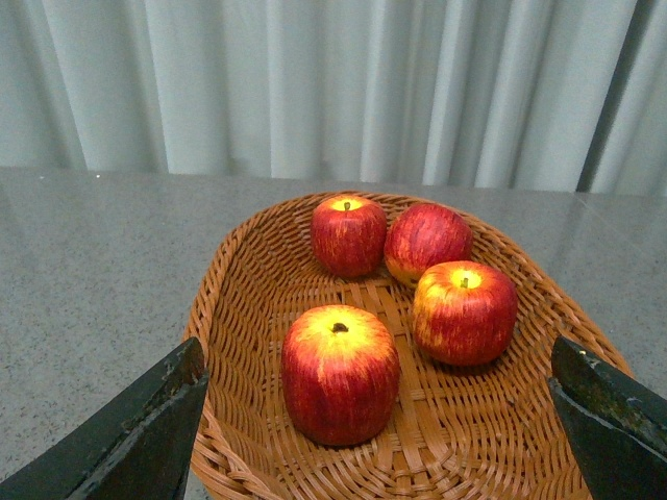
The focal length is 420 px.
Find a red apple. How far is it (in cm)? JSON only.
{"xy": [339, 361], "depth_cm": 21.1}
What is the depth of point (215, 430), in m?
0.175
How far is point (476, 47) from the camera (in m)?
0.585
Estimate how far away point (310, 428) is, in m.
0.226
